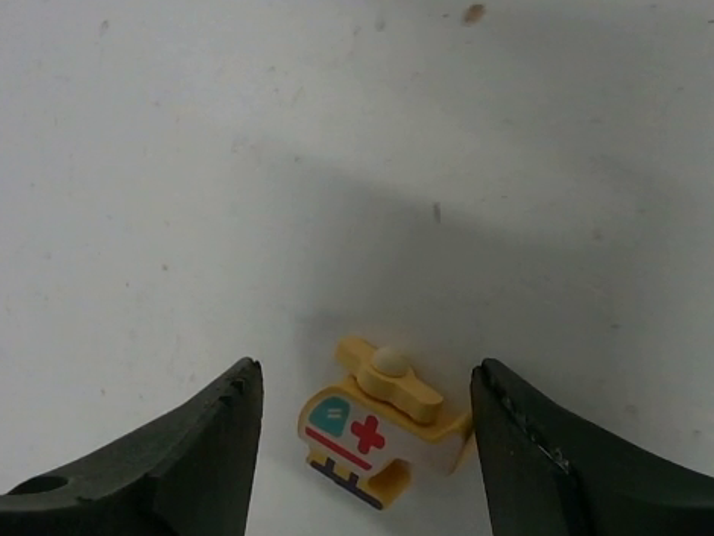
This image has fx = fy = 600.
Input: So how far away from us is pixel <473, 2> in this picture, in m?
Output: 0.138
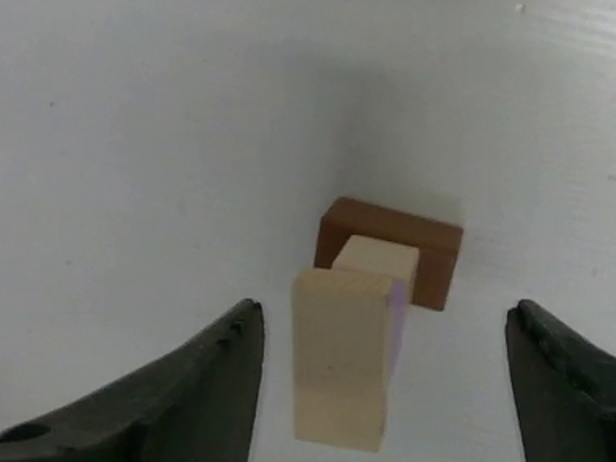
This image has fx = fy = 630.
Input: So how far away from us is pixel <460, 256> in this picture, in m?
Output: 0.283
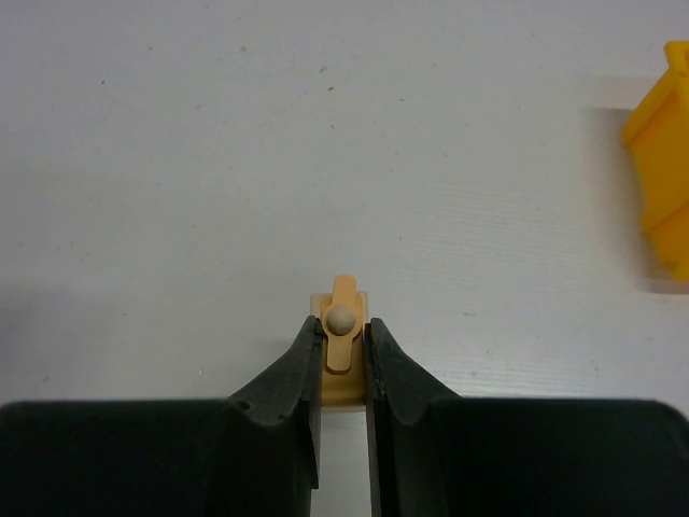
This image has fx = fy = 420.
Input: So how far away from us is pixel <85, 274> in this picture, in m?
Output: 0.343
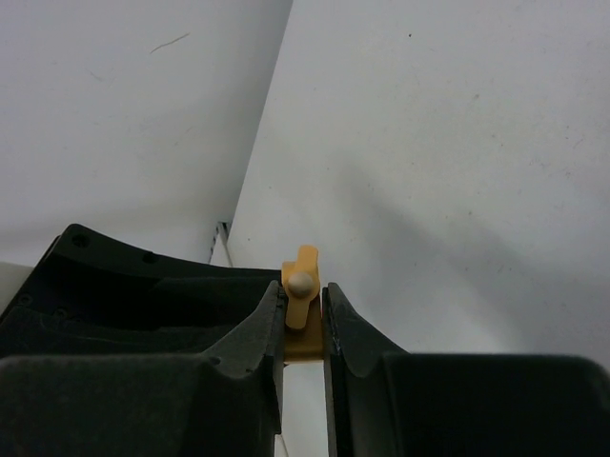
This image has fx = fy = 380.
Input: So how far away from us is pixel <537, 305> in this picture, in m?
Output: 0.213
